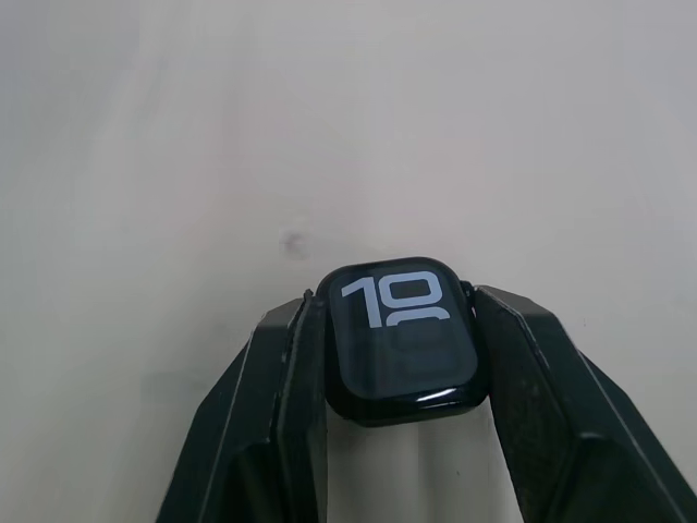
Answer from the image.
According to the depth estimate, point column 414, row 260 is 10.6 centimetres from the camera.
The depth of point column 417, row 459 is 10.2 centimetres.
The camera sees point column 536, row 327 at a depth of 7.2 centimetres.
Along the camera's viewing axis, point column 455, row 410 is 8.5 centimetres out.
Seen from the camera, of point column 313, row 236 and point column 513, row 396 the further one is point column 313, row 236.
